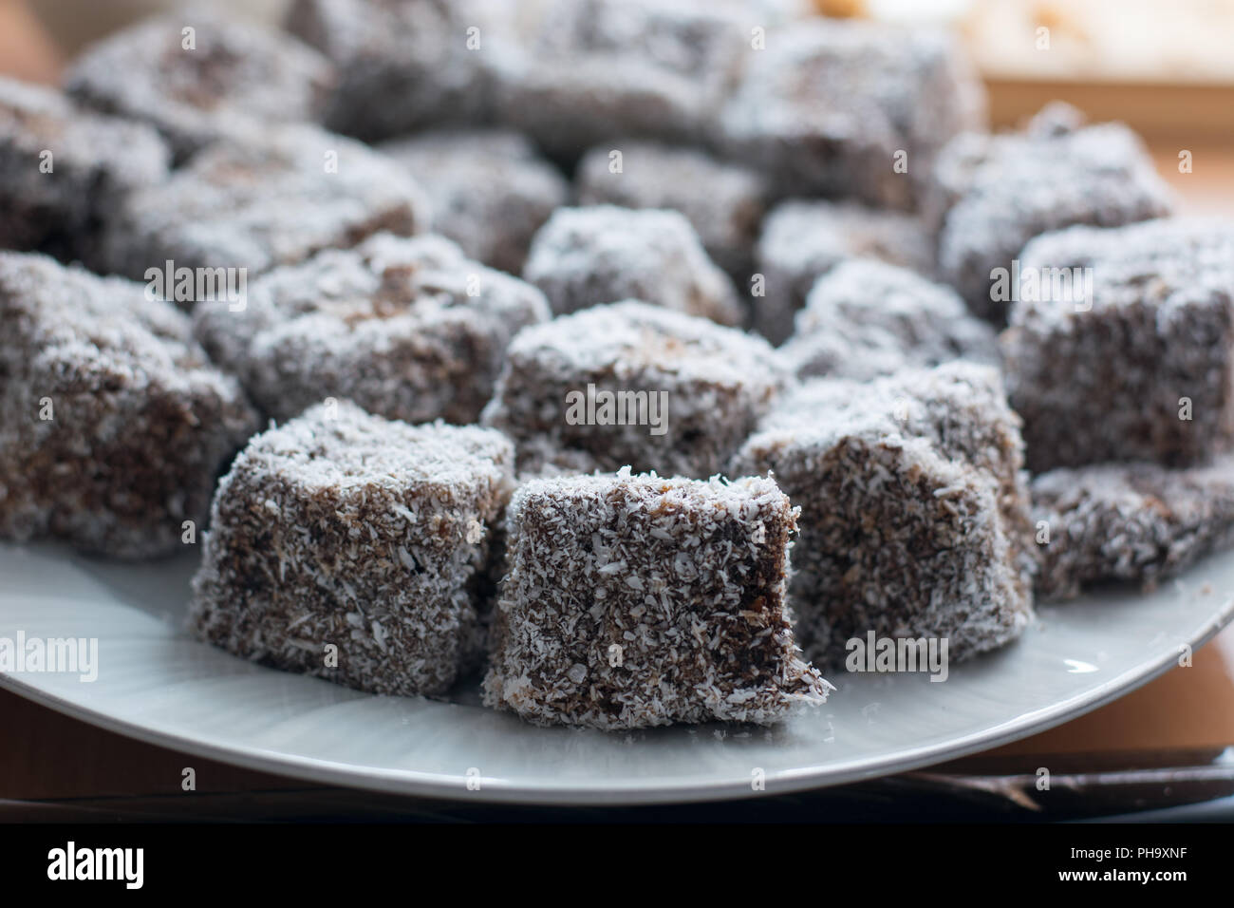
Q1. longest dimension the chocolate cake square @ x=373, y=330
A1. 5.3 cm

